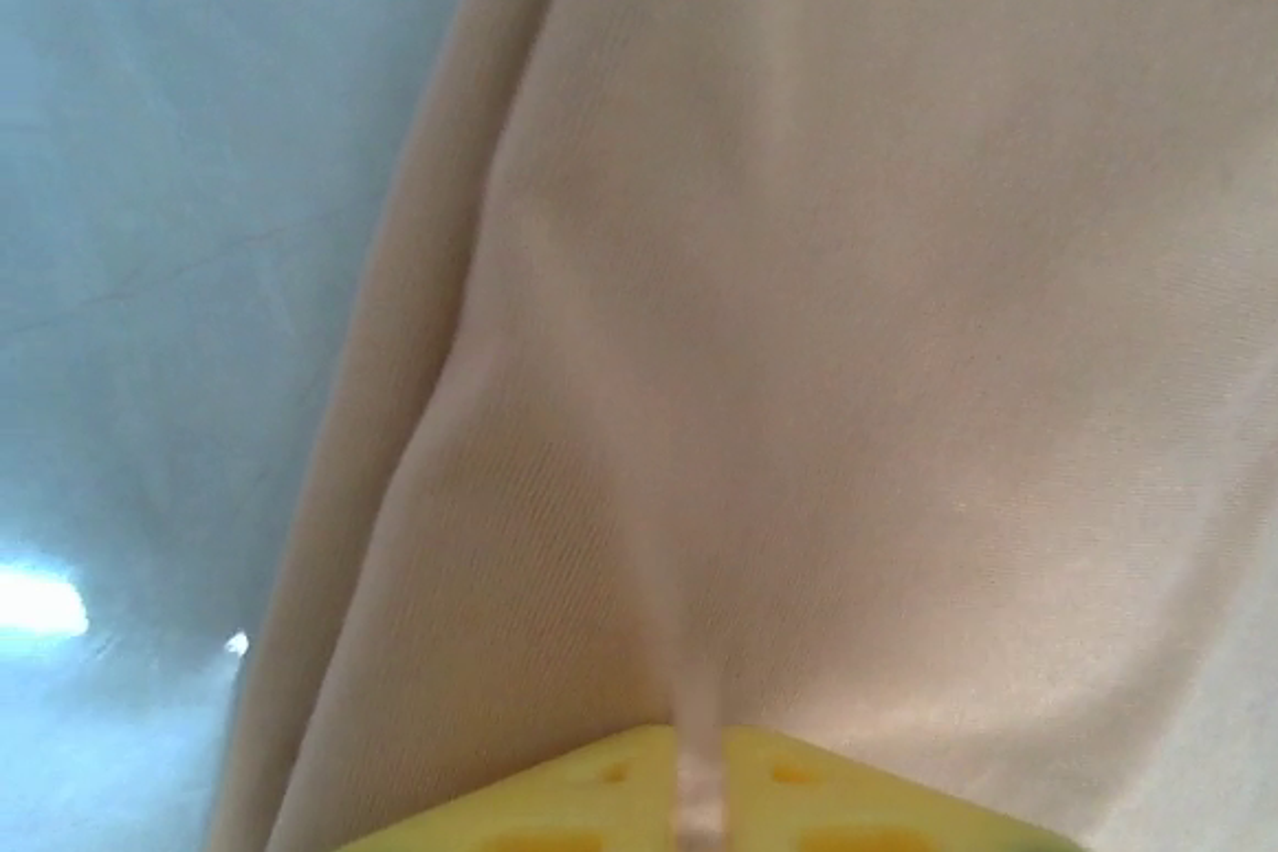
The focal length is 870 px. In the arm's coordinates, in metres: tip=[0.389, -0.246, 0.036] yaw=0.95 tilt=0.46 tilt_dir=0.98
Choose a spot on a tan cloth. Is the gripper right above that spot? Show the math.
Tan cloth: at (920, 271)
Where the gripper would land: (671, 731)
Error right in the image: about 0.032 m
Error up in the image: about 0.048 m
Image right, in the arm's axes = (cos(yaw), sin(yaw)) = (cos(0.95), sin(0.95)) = (0.582, 0.813)
Image up, in the arm's axes = (-sin(yaw), cos(yaw)) = (-0.813, 0.582)
Move = error right * image right + error up * image up = 0.032 * (0.582, 0.813) + 0.048 * (-0.813, 0.582) = (-0.020, 0.054) m
Target = tip + move = (0.389, -0.246) + (-0.020, 0.054) = (0.369, -0.192) m
Distance to move = sqrt((-0.020)^2 + 0.054^2) = 0.058 m
Lined up (within 0.02 m)? 0.058 >= 0.02, so no
